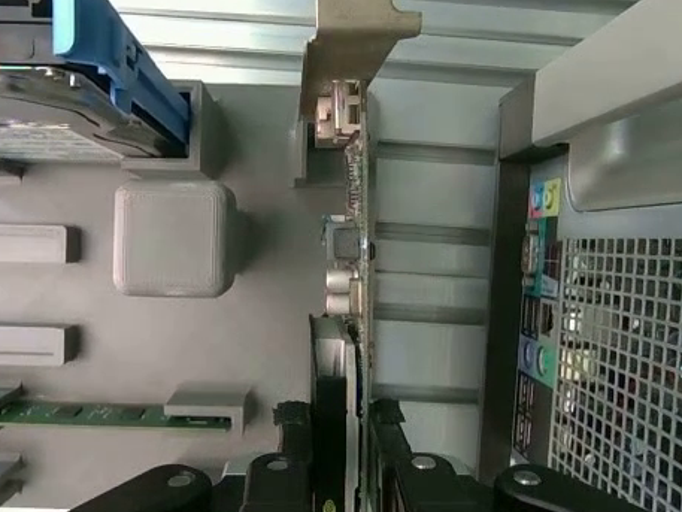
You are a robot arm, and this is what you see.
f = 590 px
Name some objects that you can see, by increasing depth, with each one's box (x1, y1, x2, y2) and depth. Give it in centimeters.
gray plastic holder: [121, 81, 228, 179], 25.9 cm
gray plastic holder: [164, 384, 249, 437], 27.2 cm

